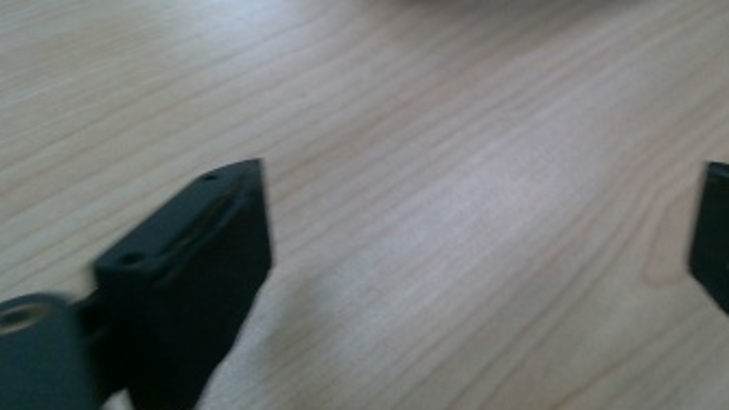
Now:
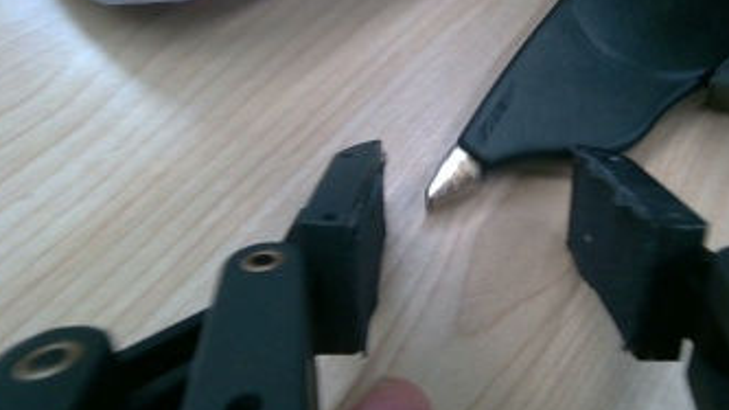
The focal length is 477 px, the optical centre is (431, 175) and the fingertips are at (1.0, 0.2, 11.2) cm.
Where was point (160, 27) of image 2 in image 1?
out of view
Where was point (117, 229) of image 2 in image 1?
[371, 135]
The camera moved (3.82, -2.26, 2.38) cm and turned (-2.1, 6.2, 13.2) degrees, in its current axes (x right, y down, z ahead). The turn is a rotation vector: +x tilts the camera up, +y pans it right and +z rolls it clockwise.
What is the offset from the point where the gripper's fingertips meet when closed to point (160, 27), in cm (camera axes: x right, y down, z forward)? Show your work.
Same point in image 1: out of view, so can't triangulate
Depth by eye ≈ 14.0 cm
Right of the camera = (x - centre x) * depth / focal length = (160 - 431) * 14.0 / 477 = -8.0 cm
Down from the camera = (y - centre y) * depth / focal length = (27 - 175) * 14.0 / 477 = -4.3 cm
Offset = (right, down, depth) - fingertips = (-8.0, -4.3, 14.0) - (1.0, 0.2, 11.2) = (-9.0, -4.5, 2.8) cm
Is that point where the fingertips would close? no
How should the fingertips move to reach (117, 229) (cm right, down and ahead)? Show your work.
Same point in image 1: (371, 135)
Lens distortion: small
Corrected for the turn = (371, 135) rotated by (2.1, -6.2, -13.2) degrees = (308, 138)
Parallax in x = 308 - 117 = 191 px
Pixels from centre = 308 - 431 = -123 px
Depth = (focal length * move right - pixels from centre * move ahead) / parallax = (477 * 3.82 - (-123) * 2.38) / 191 = (1822.14 - (-292.74)) / 191 = 2114.88 / 191 = 11.1 cm
Right of the camera = (x - centre x) * depth / focal length = (117 - 431) * 11.1 / 477 = -7.3 cm
Down from the camera = (y - centre y) * depth / focal length = (229 - 175) * 11.1 / 477 = 1.3 cm
Offset = (right, down, depth) - fingertips = (-7.3, 1.3, 11.1) - (1.0, 0.2, 11.2) = (-8.3, 1.1, -0.1) cm
Is that point where the fingertips would close? no
